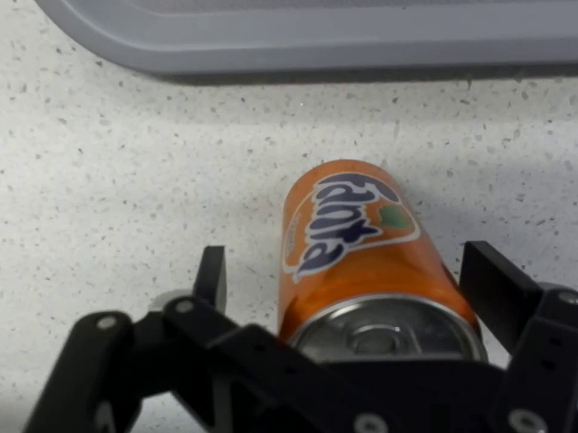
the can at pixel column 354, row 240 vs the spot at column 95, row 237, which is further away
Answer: the spot at column 95, row 237
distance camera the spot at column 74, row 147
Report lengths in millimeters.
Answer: 198 mm
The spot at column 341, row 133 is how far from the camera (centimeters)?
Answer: 19.4 cm
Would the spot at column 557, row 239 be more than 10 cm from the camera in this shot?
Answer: yep
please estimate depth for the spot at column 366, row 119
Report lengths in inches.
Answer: 7.5 in
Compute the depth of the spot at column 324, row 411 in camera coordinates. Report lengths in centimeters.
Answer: 7.2 cm
